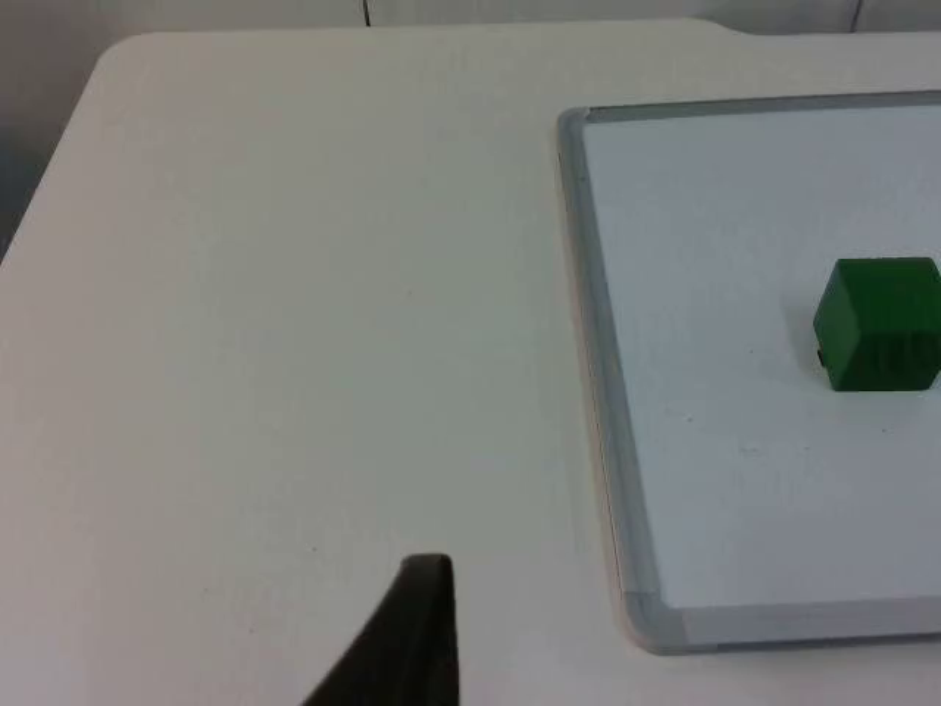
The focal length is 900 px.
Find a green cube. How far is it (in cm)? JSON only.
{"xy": [879, 324], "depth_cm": 43.3}
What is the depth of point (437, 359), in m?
0.50
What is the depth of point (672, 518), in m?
0.43
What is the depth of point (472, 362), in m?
0.49
